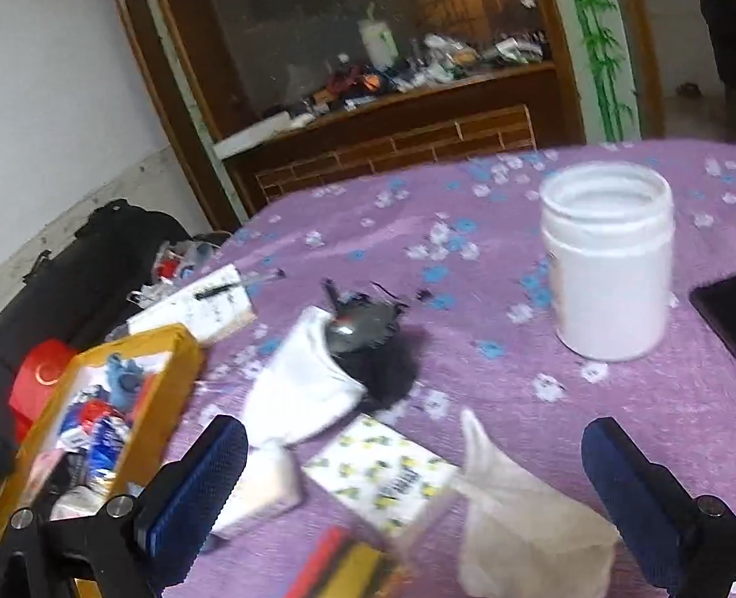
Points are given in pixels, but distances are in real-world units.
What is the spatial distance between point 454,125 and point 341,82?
411 millimetres

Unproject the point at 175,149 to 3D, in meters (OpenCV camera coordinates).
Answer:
(-0.842, -0.634, 1.534)

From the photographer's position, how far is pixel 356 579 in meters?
0.161

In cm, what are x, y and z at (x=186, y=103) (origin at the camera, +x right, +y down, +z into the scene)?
(-81.0, -84.0, 150.7)

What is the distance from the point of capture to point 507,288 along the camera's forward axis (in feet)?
1.088

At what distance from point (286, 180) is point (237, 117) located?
0.393 metres

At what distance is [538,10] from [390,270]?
1.027m

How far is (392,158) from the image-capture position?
3.871ft

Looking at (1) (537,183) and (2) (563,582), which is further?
(1) (537,183)

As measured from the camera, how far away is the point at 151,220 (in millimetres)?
1412

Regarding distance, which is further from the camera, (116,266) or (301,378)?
(116,266)

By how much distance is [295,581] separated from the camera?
172 mm

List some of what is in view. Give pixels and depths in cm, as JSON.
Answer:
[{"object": "pen", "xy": [219, 290], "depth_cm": 53.4}, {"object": "patterned tissue pack", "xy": [380, 475], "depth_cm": 19.9}, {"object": "white jar", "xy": [607, 264], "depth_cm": 19.0}, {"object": "purple tablecloth", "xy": [700, 243], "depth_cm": 27.4}, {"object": "crumpled white cloth", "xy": [528, 543], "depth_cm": 13.7}]

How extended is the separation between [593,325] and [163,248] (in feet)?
4.498

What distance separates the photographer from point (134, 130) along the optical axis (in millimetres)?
1551

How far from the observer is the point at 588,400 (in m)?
0.213

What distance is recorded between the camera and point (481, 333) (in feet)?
0.982

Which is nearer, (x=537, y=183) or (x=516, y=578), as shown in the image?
(x=516, y=578)
